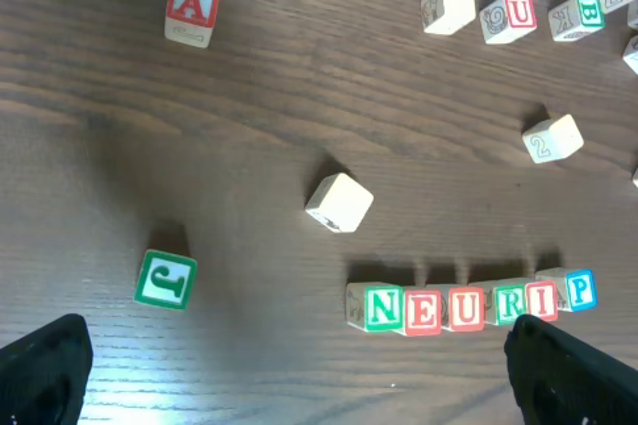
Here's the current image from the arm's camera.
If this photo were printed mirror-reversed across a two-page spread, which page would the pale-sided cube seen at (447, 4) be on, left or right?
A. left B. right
A

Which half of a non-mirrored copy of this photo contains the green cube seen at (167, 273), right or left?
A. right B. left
B

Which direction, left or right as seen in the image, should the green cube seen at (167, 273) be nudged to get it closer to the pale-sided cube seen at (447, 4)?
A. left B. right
B

